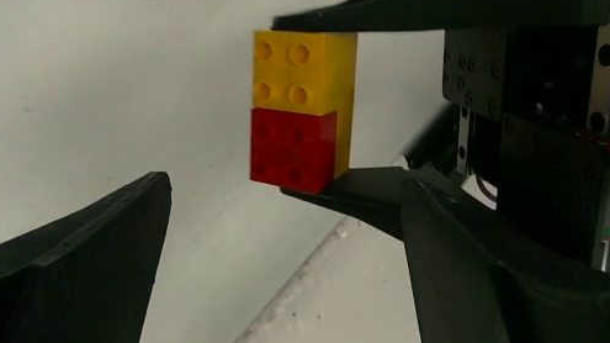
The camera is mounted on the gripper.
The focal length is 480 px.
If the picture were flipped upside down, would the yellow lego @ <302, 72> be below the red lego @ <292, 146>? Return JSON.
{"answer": "yes"}
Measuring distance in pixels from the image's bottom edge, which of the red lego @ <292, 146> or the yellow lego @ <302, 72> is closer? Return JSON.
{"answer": "the red lego"}
